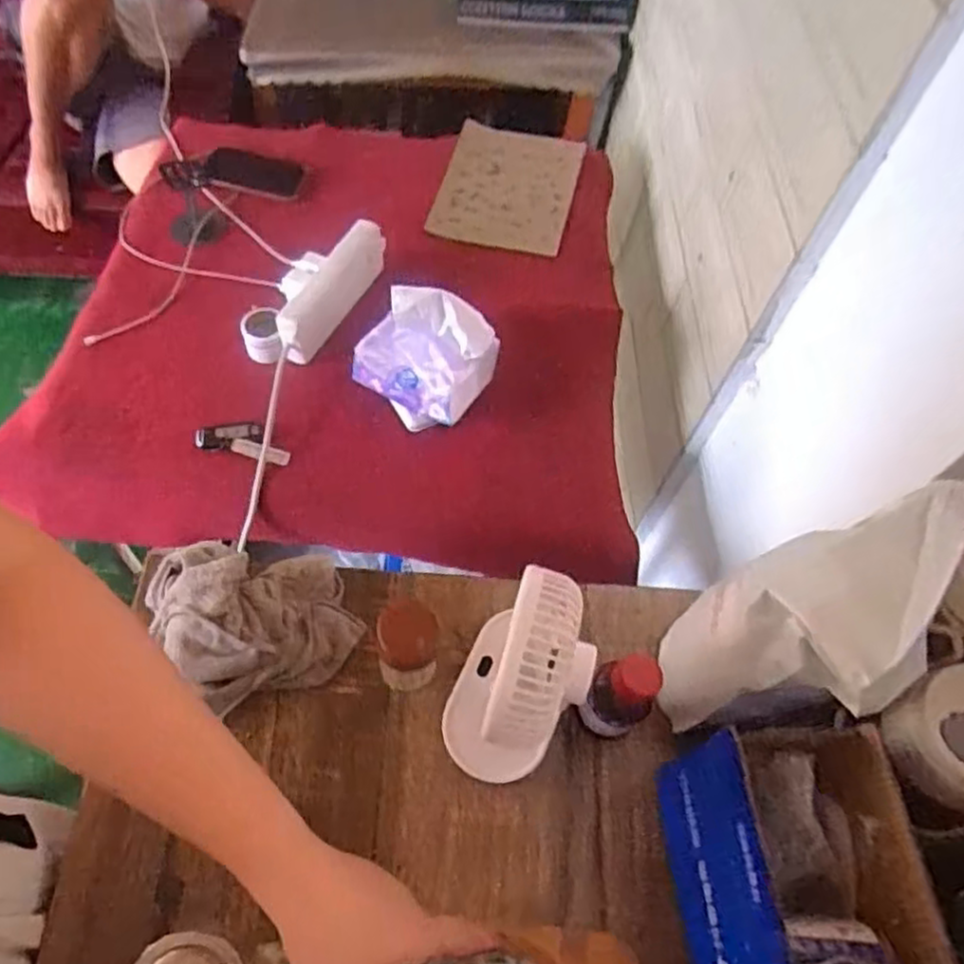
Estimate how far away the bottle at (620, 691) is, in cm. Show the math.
Opposite edges: (644, 653), (602, 738)
Real size ≈ 7.1 cm
Apparent size = √((644 - 602)² + (738 - 653)²) = 95 px
Focal length ≈ 720 px
Distance from the camera = focal length · real size / apparent size = 720 · 7.1 / 95 = 53.8 cm
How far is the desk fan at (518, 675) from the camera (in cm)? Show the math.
Opposite edges: (582, 591), (455, 765)
Real size ≈ 15.4 cm
Apparent size = √((582 - 455)² + (765 - 591)²) = 215 px
Distance from the camera = focal length · real size / apparent size = 720 · 15.4 / 215 = 51.6 cm
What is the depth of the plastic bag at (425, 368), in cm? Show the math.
Opposite edges: (482, 314), (401, 423)
Real size ≈ 15.6 cm
Apparent size = √((482 - 401)² + (423 - 314)²) = 136 px
Distance from the camera = focal length · real size / apparent size = 720 · 15.6 / 136 = 82.6 cm
